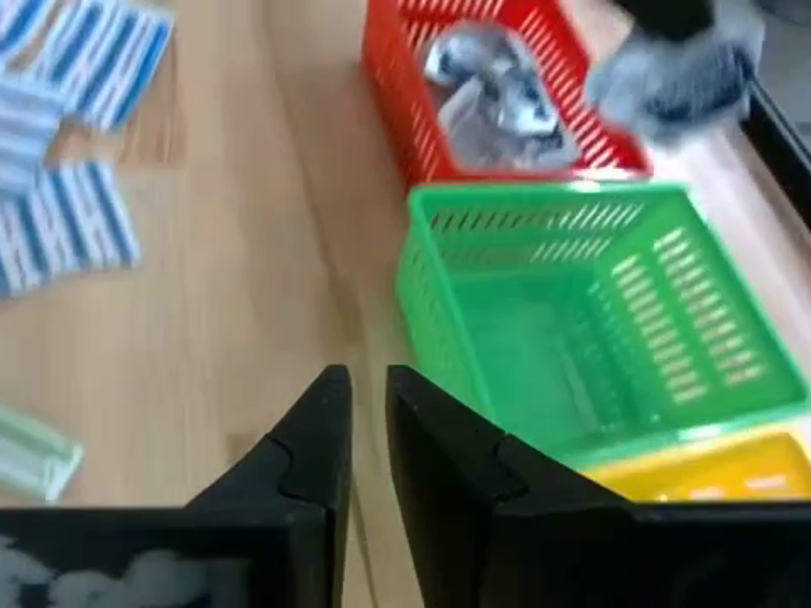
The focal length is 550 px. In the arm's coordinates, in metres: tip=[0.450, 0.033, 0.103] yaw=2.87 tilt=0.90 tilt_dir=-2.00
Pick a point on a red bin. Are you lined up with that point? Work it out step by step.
Red bin: at (507, 93)
Spot straight below the gripper: (296, 495)
Gap right in the picture ≈ 0.089 m
Gap up in the picture ≈ 0.183 m
Picture right, in the arm's axes = (cos(yaw), sin(yaw)) = (cos(2.87), sin(2.87)) = (-0.963, 0.268)
Picture up, in the arm's axes = (-sin(yaw), cos(yaw)) = (-0.268, -0.963)
Move = gap right * picture right + gap up * picture up = 0.089 * (-0.963, 0.268) + 0.183 * (-0.268, -0.963) = (-0.135, -0.152) m
Target = tip + move = (0.450, 0.033) + (-0.135, -0.152) = (0.315, -0.119) m
Length of the move = sqrt((-0.135)^2 + (-0.152)^2) = 0.203 m
Lined up (within 0.02 m)? 0.203 >= 0.02, so no
